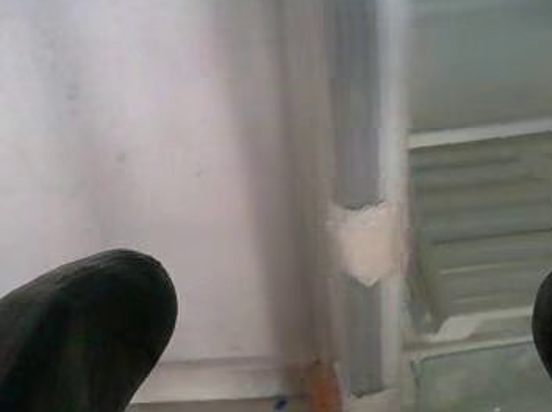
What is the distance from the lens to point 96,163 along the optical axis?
791mm

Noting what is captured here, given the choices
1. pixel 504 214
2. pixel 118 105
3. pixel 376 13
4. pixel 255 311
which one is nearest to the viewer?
pixel 376 13

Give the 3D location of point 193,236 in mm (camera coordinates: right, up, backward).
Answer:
(-109, -41, -846)

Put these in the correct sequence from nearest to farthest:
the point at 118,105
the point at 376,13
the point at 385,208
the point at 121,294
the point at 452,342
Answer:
the point at 121,294 → the point at 376,13 → the point at 385,208 → the point at 452,342 → the point at 118,105

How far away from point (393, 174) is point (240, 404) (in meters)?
0.80

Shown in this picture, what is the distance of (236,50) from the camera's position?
2.321 ft

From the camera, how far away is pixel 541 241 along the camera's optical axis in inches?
19.34

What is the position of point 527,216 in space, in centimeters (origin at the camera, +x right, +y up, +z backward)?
(20.7, -0.9, -51.6)

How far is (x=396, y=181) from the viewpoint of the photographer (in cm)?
26.6

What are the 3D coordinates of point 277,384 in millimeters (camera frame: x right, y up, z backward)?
(2, -279, -978)

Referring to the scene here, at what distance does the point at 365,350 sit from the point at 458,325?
0.474ft

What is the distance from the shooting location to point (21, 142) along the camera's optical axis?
780 mm

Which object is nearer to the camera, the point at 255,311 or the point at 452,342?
the point at 452,342

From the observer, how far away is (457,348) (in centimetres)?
44.2

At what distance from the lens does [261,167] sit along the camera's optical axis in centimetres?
78.7

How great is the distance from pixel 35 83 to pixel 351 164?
1.883 ft

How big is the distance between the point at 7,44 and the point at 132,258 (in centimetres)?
69.9

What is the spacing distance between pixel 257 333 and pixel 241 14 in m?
0.46

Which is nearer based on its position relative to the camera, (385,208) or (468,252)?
(385,208)

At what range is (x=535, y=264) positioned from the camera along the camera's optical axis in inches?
18.61

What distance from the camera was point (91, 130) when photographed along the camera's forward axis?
30.20 inches

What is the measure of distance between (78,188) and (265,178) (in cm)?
23.3

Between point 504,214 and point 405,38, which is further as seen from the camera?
point 504,214
